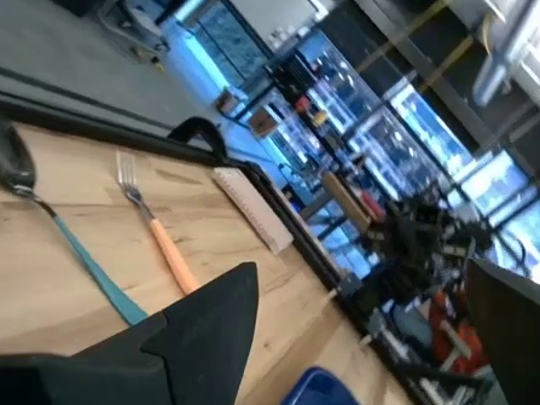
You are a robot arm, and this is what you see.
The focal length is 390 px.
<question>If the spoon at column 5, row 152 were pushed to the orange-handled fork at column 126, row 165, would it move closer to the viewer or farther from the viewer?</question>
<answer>farther</answer>
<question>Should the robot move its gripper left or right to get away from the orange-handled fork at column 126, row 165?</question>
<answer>right</answer>
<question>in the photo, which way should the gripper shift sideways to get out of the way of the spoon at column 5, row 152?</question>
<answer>right</answer>
